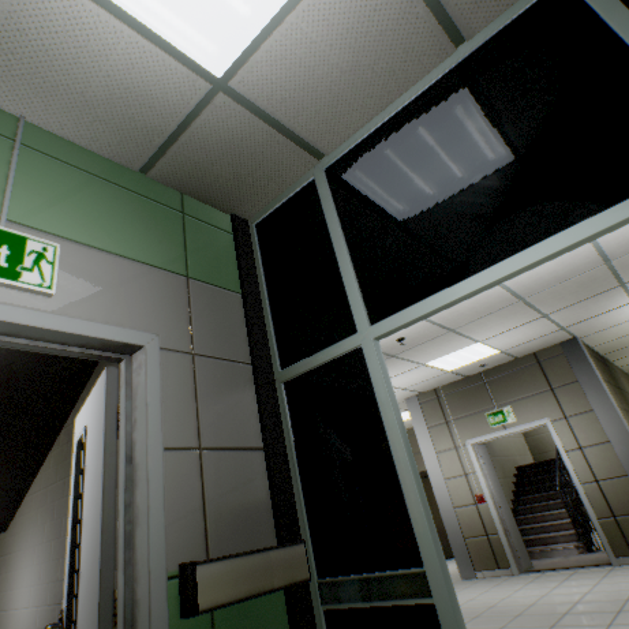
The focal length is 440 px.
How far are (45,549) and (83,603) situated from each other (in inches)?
107

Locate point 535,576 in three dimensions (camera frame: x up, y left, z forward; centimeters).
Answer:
(-404, -340, 750)

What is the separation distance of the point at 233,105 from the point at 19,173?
1.17m

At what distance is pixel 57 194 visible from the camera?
210cm

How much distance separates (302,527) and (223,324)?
1.20 meters

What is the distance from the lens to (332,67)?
2278 mm

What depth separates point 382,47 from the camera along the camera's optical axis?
2242mm

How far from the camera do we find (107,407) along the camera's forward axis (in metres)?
2.12

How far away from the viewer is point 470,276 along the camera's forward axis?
2.11m

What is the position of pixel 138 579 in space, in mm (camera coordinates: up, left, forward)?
(-1039, 706, 1761)

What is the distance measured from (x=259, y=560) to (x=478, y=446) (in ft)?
25.5

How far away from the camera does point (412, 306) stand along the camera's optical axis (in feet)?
7.34

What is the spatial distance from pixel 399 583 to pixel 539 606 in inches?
185

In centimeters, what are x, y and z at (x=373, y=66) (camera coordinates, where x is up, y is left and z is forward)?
(137, -31, 233)

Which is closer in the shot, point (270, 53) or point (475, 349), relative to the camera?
point (270, 53)

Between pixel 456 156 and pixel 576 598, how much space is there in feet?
19.0

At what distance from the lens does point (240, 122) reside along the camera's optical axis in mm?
2454

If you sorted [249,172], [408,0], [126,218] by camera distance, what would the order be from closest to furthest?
[408,0] → [126,218] → [249,172]

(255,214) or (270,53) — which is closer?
(270,53)

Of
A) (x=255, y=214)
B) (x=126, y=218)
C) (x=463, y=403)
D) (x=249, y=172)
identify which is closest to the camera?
(x=126, y=218)

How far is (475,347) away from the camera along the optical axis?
7.42 m

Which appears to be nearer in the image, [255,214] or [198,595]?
[198,595]

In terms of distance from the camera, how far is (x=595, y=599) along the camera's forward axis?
17.9ft
